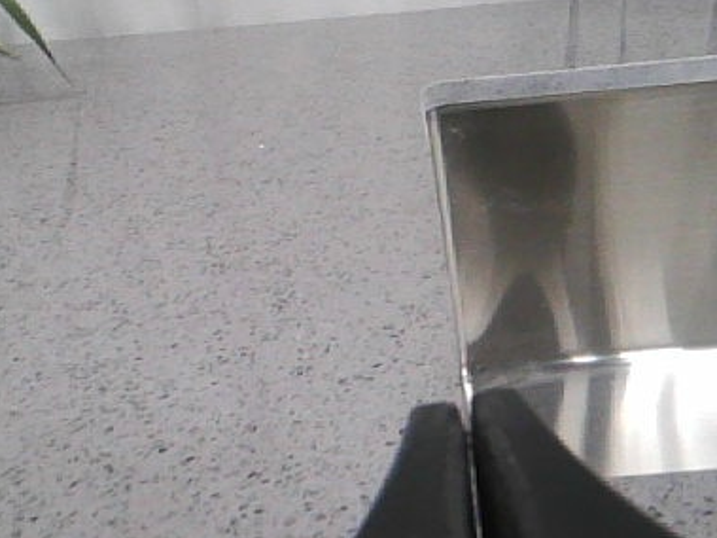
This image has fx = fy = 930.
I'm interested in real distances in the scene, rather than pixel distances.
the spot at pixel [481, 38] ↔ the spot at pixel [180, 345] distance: 37 centimeters.
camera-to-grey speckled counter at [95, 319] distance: 34 centimeters.
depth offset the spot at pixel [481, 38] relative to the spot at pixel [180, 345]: 29 centimeters.
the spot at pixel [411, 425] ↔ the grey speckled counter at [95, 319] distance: 26 centimeters.
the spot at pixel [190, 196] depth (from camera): 43 centimeters.
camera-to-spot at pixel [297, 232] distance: 39 centimeters.
